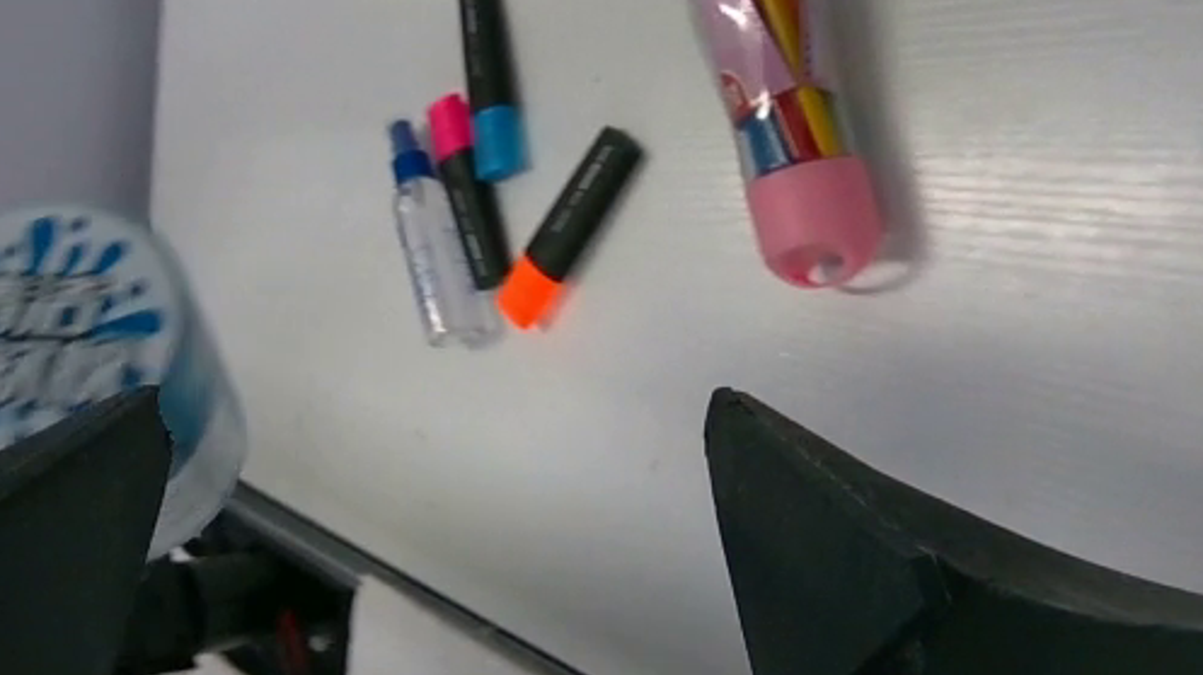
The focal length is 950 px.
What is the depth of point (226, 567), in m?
0.628
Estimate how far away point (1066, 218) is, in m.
0.299
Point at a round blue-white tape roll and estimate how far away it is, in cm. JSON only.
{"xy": [54, 308], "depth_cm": 19.0}
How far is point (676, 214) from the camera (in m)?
0.411
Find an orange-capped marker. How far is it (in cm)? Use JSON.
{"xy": [528, 296], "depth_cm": 45.9}
